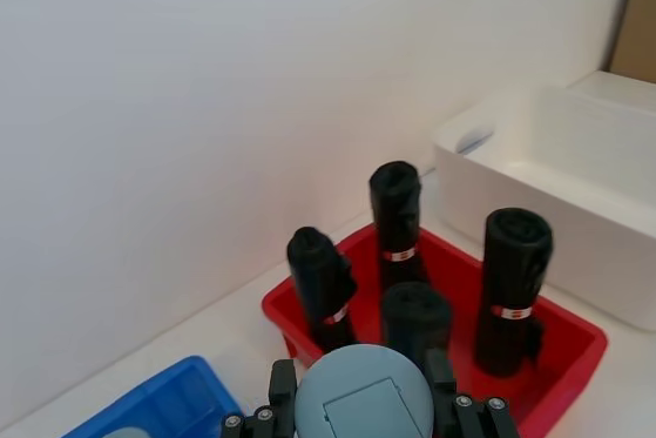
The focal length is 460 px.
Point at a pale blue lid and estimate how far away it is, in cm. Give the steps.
Pixel: (360, 405)
Opposite edges: (294, 414), (432, 401)
Apparent size = √((432 − 294)² + (414 − 401)²) = 139 px
Physical size ≈ 5.0 cm
Distance = focal length × physical size ÷ apparent size = 460 × 5.0 ÷ 139 = 16.5 cm
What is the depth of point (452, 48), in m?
0.587
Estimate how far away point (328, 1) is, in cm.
44.3
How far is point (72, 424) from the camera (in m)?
0.429
